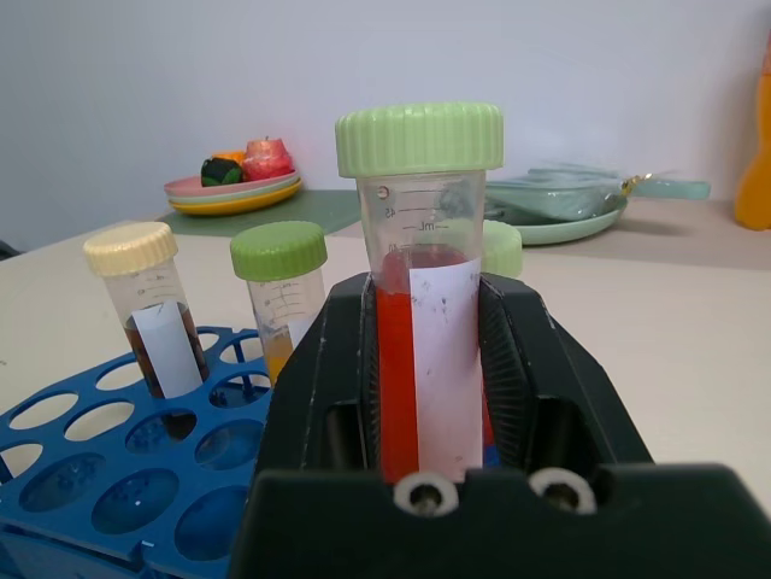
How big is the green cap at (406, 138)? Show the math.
Physical size: about 3.0 cm
Endpoints: (336, 143), (502, 133)
Size in pixels = sqrt((502 - 336)^2 + (143 - 133)^2) = 166 px
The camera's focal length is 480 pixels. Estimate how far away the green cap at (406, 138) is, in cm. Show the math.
Distance from the camera = focal length * physical size / size in pixels = 480 * 3.0 / 166 = 8.7 cm
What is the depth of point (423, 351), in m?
0.095
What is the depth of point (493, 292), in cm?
9.1
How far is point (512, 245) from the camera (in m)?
0.126
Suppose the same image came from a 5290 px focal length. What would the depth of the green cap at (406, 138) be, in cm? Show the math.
Distance from the camera = focal length * physical size / size in pixels = 5290 * 3.0 / 166 = 95.6 cm
